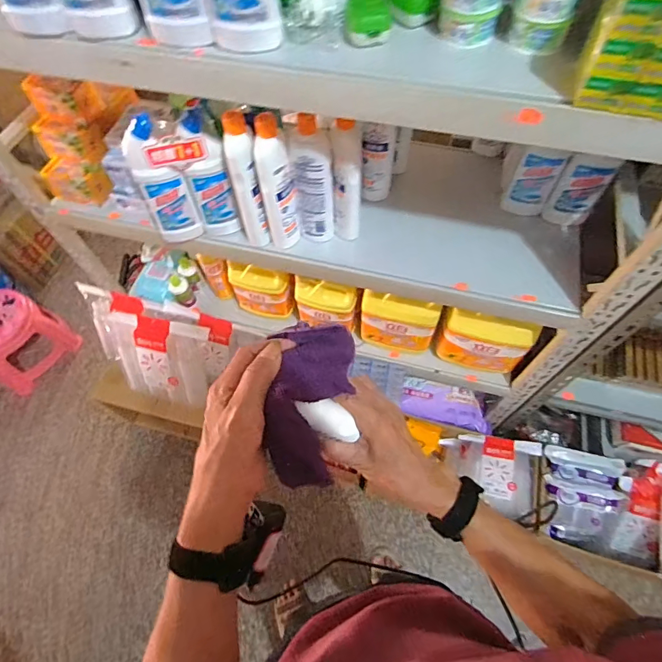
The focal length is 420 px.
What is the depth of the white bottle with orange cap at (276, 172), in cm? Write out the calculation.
Edges: (261, 112), (288, 248)
Actual size ≈ 24.1 cm
Apparent size = √((288 - 261)² + (248 - 112)²) = 139 px
Distance = focal length · actual size / apparent size = 420 · 24.1 / 139 = 72.8 cm
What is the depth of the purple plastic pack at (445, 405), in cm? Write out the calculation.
Edges: (399, 403), (487, 425)
Actual size ≈ 27.5 cm
Apparent size = √((487 - 399)² + (425 - 403)²) = 91 px
Distance = focal length · actual size / apparent size = 420 · 27.5 / 91 = 126.9 cm
